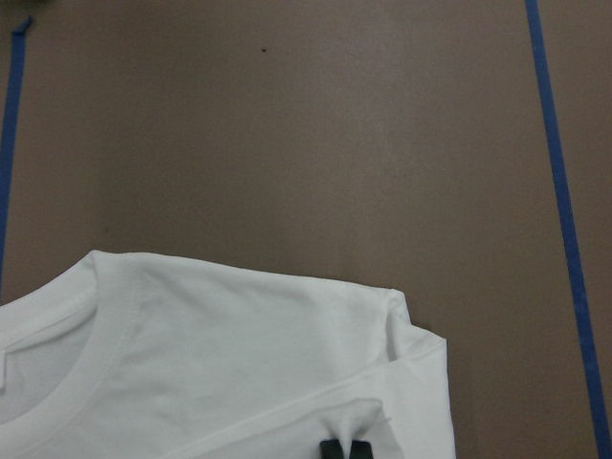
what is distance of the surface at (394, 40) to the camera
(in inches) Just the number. 13.6
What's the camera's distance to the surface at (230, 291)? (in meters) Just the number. 0.299
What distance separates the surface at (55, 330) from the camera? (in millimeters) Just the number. 290
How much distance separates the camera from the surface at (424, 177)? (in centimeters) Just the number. 32.1
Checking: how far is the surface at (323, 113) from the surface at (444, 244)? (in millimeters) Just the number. 130
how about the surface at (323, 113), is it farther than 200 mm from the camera Yep
